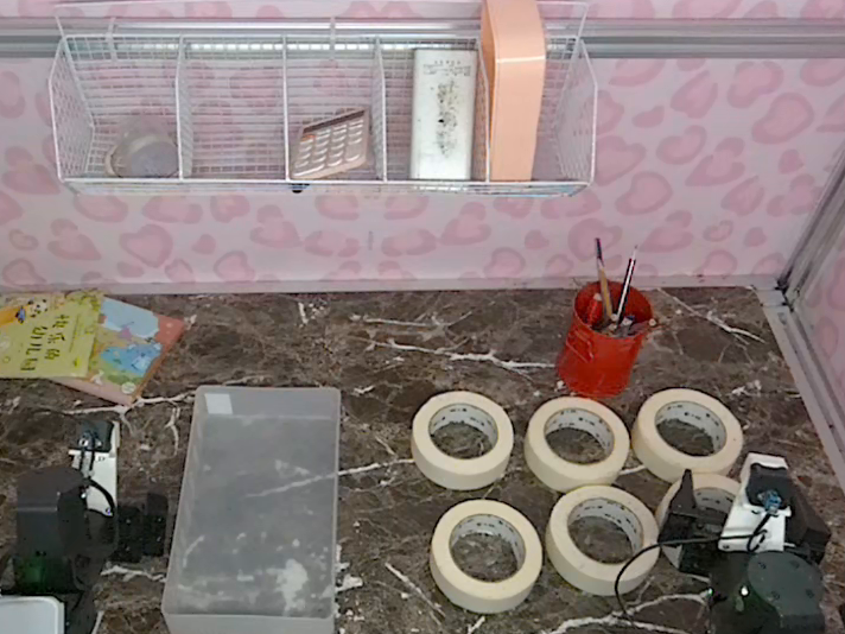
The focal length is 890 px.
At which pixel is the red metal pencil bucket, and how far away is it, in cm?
(599, 357), 105.6 cm
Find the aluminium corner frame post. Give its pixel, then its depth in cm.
(786, 297), 125.0 cm
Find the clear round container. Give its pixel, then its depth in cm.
(144, 152), 94.4 cm
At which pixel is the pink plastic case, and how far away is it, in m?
(512, 25), 0.833 m
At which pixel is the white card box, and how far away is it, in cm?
(444, 81), 93.8 cm
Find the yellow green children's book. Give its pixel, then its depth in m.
(56, 336), 1.180 m
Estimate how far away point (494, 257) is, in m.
1.245
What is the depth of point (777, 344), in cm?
117.4
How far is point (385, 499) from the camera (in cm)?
102.1
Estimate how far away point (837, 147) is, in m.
1.110
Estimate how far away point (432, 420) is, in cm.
105.4
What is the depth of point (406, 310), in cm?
121.3
